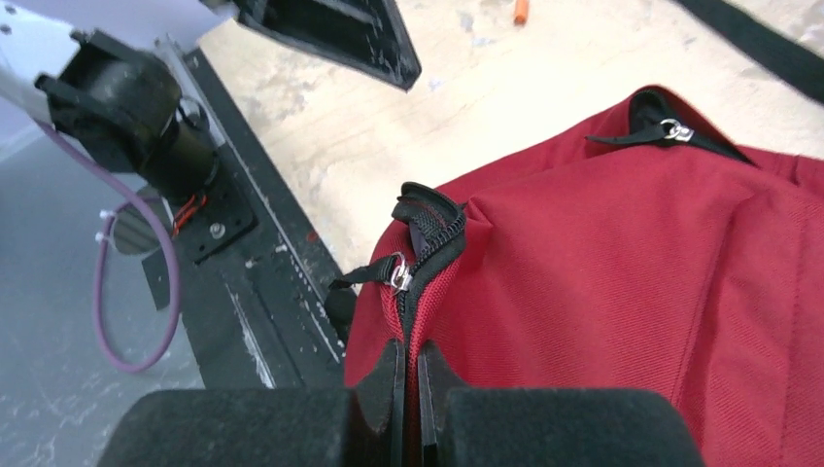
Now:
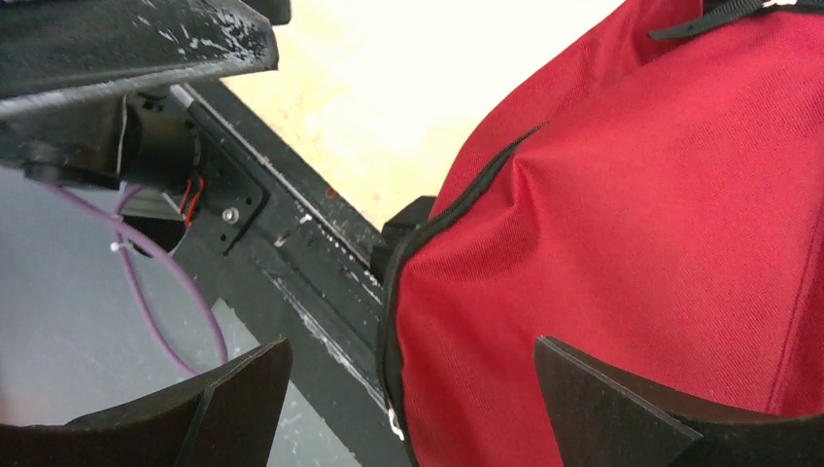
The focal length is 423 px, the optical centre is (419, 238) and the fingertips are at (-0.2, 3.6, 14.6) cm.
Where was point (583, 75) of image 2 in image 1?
[543, 163]
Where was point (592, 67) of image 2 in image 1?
[550, 159]
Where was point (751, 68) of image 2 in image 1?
[656, 172]
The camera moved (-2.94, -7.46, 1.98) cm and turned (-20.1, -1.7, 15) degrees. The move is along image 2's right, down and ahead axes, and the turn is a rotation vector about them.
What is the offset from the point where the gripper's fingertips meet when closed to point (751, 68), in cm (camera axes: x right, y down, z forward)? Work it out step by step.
Match in image 1: (656, 172)
Lens distortion: small
Corrected for the turn = (656, 172) rotated by (20.1, 1.7, -15) degrees = (661, -74)
Disparity in y = -74 - 68 = -142 px
Pixels from centre = -74 - 238 = -312 px
Depth = (focal length * move down - pixels from centre * move ahead) / disparity = (423 * (-7.46) - (-312) * 1.98) / (-142) = (-3155.58 - (-617.76)) / (-142) = -2537.82 / (-142) = 17.9 cm
Right of the camera ~ 14.3 cm
Down from the camera ~ -7.3 cm
Offset = (right, down, depth) - fingertips = (14.3, -7.3, 17.9) - (-0.2, 3.6, 14.6) = (14.5, -10.9, 3.3) cm
Between the fingers? no
